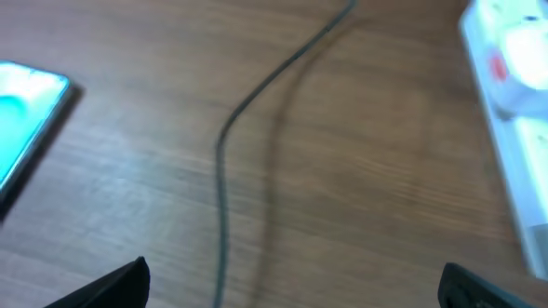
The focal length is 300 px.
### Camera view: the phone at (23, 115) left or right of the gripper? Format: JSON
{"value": "left"}

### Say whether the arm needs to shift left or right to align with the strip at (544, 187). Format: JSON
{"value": "right"}

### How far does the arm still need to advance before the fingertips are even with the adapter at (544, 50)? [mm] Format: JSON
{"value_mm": 112}

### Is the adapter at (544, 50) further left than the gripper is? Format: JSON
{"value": false}

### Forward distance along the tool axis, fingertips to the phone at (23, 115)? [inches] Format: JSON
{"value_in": 5.3}

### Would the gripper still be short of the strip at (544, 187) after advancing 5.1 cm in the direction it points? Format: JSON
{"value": true}

